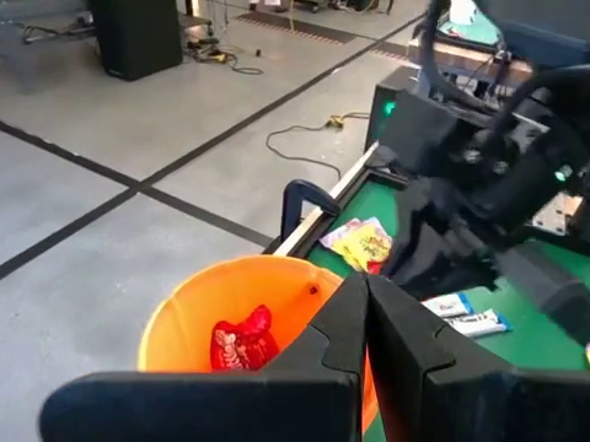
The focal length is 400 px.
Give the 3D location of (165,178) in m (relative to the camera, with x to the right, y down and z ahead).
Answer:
(-0.691, -0.228, 2.216)

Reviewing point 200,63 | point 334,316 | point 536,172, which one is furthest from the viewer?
point 200,63

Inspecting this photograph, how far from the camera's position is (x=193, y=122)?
2749 mm

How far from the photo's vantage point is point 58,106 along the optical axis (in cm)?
282.3

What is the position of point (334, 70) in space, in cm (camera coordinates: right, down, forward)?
(38.0, -141.0, 371.8)

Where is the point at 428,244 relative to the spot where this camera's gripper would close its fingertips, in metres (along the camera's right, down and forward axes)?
(0.061, -0.005, 0.130)

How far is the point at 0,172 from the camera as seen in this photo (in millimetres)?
2182

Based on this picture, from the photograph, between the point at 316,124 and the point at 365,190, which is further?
the point at 316,124

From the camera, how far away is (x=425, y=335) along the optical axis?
0.220 ft

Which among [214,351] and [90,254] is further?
[90,254]

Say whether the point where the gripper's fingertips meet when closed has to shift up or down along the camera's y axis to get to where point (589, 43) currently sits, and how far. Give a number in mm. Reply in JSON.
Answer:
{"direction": "up", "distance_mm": 89}

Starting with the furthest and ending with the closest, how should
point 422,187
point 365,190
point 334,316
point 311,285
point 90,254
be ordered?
1. point 90,254
2. point 365,190
3. point 311,285
4. point 422,187
5. point 334,316

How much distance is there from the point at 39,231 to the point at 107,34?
6.178 feet

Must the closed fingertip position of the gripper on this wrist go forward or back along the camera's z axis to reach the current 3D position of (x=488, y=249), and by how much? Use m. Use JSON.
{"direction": "forward", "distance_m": 0.100}

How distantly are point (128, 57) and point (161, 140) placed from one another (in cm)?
102.7

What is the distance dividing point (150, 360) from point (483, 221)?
23.5cm

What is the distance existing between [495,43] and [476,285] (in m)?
1.664

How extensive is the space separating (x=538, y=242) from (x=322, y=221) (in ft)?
1.146

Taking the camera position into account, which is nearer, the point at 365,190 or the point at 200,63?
the point at 365,190

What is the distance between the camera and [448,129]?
19.0 cm

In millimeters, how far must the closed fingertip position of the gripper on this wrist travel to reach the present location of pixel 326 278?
241

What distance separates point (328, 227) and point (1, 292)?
4.963 ft

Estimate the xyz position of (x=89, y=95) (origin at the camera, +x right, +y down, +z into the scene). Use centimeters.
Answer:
(-146.7, -90.4, 299.4)

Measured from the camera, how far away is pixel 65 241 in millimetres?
1799

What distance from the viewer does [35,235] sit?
1.822 m

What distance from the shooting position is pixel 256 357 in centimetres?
38.4

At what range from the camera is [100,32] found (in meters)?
3.090
